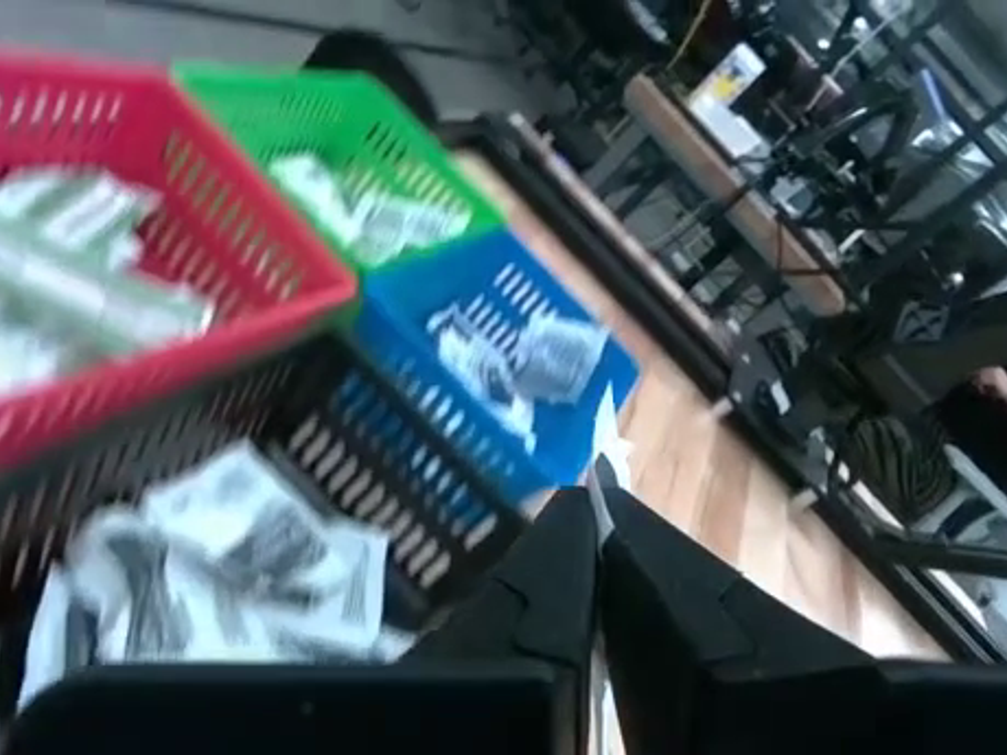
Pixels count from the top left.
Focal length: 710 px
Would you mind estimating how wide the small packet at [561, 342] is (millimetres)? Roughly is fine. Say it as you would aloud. forty-four millimetres
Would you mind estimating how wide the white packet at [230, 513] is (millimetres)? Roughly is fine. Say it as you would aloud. fifty-three millimetres
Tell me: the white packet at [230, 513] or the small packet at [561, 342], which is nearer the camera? the white packet
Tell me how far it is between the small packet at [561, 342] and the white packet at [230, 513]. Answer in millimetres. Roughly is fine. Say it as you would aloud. two hundred eight millimetres
